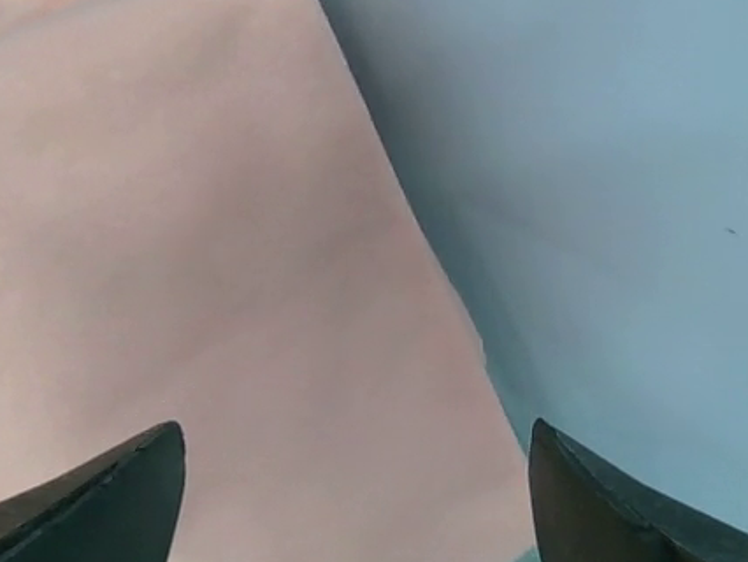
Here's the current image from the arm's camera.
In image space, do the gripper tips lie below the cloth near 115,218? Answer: yes
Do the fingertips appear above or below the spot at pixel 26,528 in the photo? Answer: above
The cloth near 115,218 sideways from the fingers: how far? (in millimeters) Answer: 69mm to the left
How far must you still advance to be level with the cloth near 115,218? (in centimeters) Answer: 7.1cm
